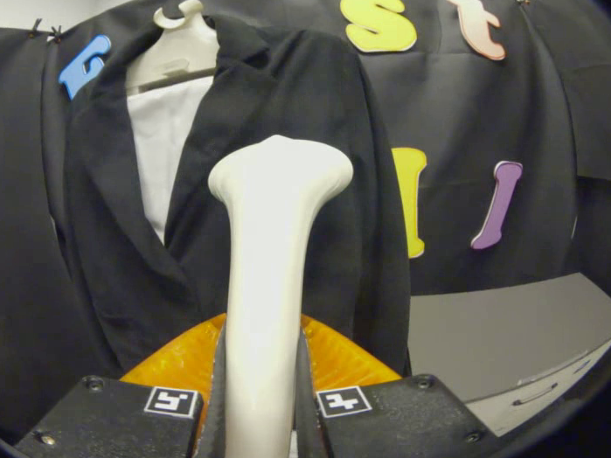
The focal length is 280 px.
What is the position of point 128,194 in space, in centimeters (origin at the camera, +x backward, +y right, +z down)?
(-25.3, -18.6, -3.9)

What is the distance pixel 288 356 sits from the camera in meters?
0.104

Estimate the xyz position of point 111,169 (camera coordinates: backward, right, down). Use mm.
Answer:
(-249, -211, -72)

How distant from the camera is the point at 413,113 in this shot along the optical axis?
0.583m

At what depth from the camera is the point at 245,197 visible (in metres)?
0.137

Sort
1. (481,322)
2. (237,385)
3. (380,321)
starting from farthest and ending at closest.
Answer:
1. (481,322)
2. (380,321)
3. (237,385)

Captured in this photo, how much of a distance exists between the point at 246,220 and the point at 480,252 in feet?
2.591

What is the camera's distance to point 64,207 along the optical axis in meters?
0.303

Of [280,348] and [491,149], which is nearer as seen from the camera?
[280,348]

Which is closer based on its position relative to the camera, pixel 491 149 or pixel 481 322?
pixel 481 322

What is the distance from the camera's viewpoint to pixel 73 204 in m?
0.274

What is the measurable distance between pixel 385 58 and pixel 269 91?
0.515m

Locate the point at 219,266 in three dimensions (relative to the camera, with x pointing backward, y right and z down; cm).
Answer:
(-27.2, -8.5, 4.4)

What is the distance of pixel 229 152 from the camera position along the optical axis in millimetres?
235

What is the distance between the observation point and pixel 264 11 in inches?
20.88

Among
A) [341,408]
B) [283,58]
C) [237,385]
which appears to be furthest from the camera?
[283,58]

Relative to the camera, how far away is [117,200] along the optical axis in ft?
0.816

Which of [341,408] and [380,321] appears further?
[380,321]

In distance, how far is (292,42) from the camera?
23.3 cm

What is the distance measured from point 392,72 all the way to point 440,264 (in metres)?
0.579

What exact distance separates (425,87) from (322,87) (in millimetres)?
487

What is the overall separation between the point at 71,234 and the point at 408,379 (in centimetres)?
44.3

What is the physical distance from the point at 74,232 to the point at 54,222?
64.6cm
